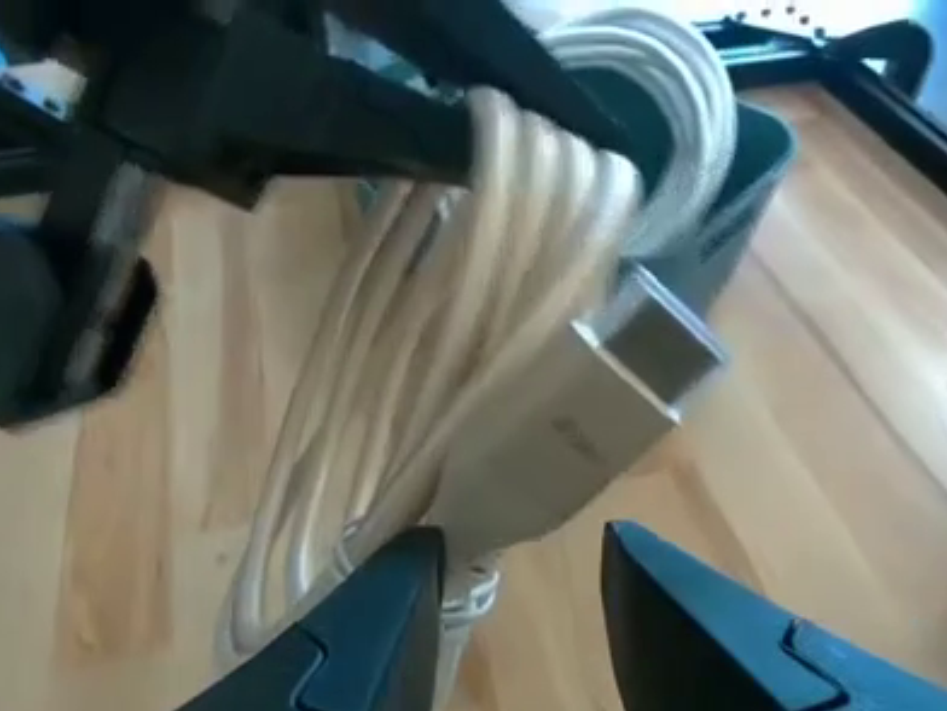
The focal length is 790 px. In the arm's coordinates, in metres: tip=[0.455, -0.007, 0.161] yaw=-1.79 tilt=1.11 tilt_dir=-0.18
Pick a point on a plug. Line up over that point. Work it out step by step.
Plug: pixel (651, 351)
Going straight down, the gripper lands at: (537, 567)
Error right in the picture ≈ 0.015 m
Error up in the picture ≈ 0.008 m
Picture right, in the arm's axes = (cos(yaw), sin(yaw)) = (cos(-1.79), sin(-1.79)) = (-0.217, -0.976)
Picture up, in the arm's axes = (-sin(yaw), cos(yaw)) = (0.976, -0.217)
Move = error right · picture right + error up · picture up = 0.015 · (-0.217, -0.976) + 0.008 · (0.976, -0.217) = (0.005, -0.016) m
Target = tip + move = (0.455, -0.007) + (0.005, -0.016) = (0.460, -0.023) m
Length of the move = √(0.005² + (-0.016)²) = 0.017 m
Lined up before the move (within 0.02 m)? 0.017 < 0.02, so yes
